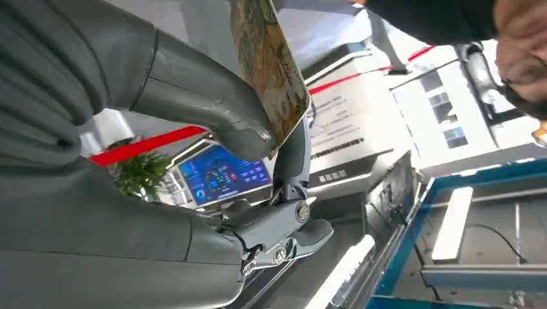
Q1. Give me the depth of the spot at pixel (379, 157). Use cm. A rough figure will do. Answer in a sentence.
A1. The distance between the lens and the spot at pixel (379, 157) is 542 cm.

Q2. Next, the distance between the spot at pixel (379, 157) and the spot at pixel (442, 196). Use cm. A rough figure will do. Answer in a sentence.
A2. The spot at pixel (379, 157) and the spot at pixel (442, 196) sit about 172 cm from each other.

Q3. From this vantage point, how far off is the spot at pixel (484, 134) in cm? A rough figure will do. Answer in a sentence.
A3. The camera is separated from the spot at pixel (484, 134) by 481 cm.

Q4. Find the distance between the spot at pixel (146, 164) and the spot at pixel (484, 134). Use cm. A rough figure will do. Answer in a sentence.
A4. The real-world distance between the spot at pixel (146, 164) and the spot at pixel (484, 134) is approximately 535 cm.

Q5. The spot at pixel (486, 145) is how far from the camera in cm? A rough figure will do. Answer in a sentence.
A5. In this image, the depth of the spot at pixel (486, 145) is roughly 484 cm.

Q6. Any idea how far the spot at pixel (480, 74) is from the spot at pixel (486, 145) in cm? A rough figure will do. Answer in a sentence.
A6. As the crow flies, the spot at pixel (480, 74) to the spot at pixel (486, 145) is 413 cm.

Q7. What distance is the spot at pixel (146, 164) from the camera at in cm? A rough figure will do. Answer in a sentence.
A7. The range from the camera to the spot at pixel (146, 164) is 282 cm.

Q8. Estimate how far from the lens the spot at pixel (480, 74) is. Use cm. A rough figure will do. Answer in a sentence.
A8. From where the picture was taken, the spot at pixel (480, 74) is about 158 cm away.

